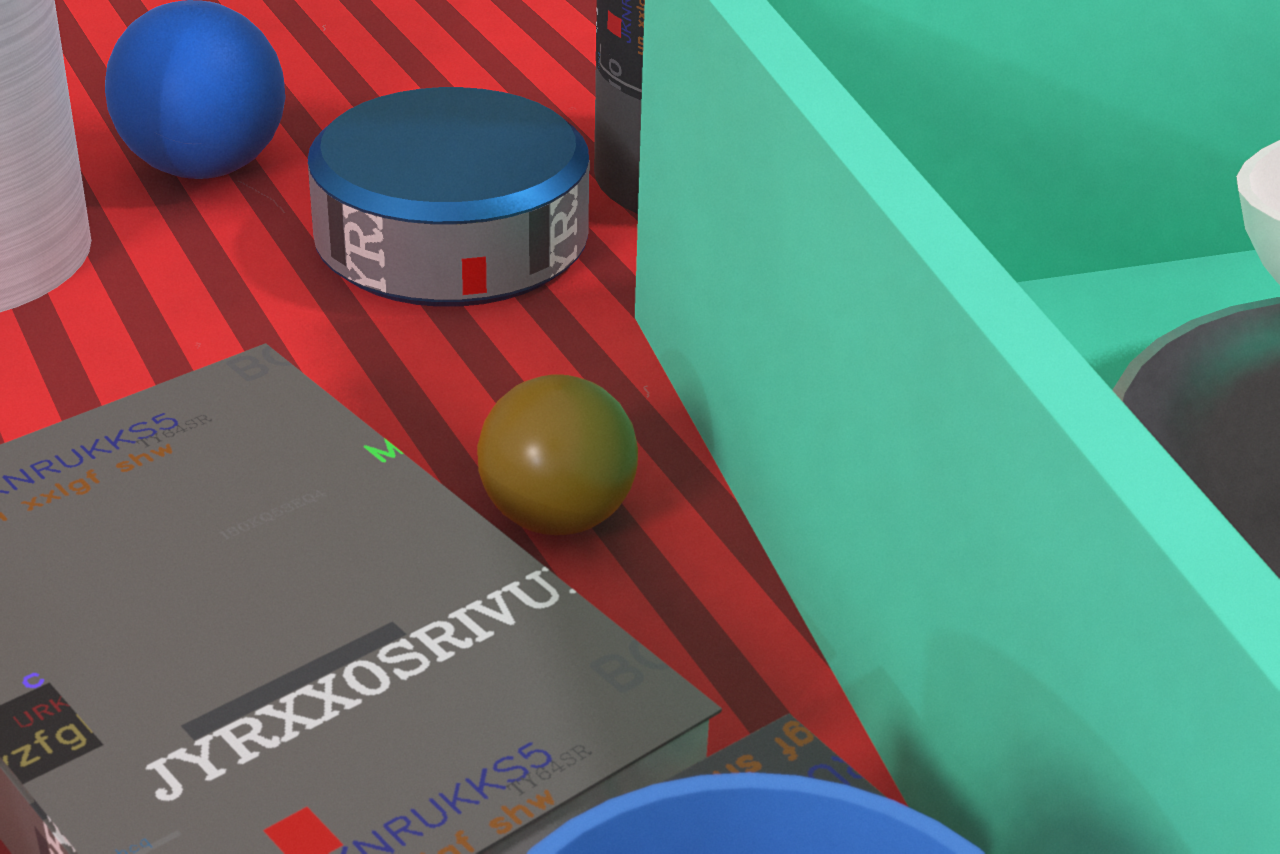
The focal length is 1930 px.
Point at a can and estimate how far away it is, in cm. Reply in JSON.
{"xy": [449, 196], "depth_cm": 55.6}
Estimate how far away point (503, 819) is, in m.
0.366
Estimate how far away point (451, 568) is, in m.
0.427
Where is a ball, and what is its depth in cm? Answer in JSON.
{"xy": [557, 454], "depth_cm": 46.0}
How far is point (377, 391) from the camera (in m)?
0.536
